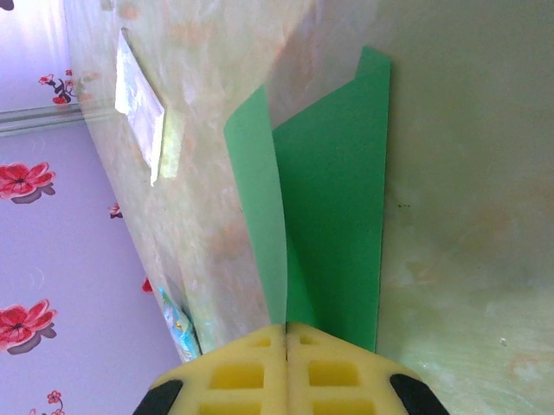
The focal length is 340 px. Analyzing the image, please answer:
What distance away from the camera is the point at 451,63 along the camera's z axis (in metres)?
0.090

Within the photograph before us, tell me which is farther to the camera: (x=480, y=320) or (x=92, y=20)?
(x=92, y=20)

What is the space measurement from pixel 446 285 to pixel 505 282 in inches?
0.76

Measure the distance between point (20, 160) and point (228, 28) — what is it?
69.6 cm

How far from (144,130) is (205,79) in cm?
14.4

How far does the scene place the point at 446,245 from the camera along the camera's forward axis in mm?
108

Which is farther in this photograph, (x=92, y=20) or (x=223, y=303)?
(x=92, y=20)

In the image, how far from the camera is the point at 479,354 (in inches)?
4.34

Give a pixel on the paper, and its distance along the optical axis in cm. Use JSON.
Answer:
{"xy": [338, 225], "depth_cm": 13.5}

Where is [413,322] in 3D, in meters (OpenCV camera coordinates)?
(0.052, 0.044, 0.130)

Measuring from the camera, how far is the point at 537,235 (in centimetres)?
8.6

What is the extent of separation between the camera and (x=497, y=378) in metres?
0.108

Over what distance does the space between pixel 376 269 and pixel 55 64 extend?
687 mm

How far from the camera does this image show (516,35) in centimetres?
7.7

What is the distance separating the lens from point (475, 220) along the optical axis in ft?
0.320

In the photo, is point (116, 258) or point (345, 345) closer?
point (345, 345)

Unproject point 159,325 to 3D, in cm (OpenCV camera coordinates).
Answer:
(-24.6, 24.2, 69.0)

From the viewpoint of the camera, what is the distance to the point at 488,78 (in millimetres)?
84
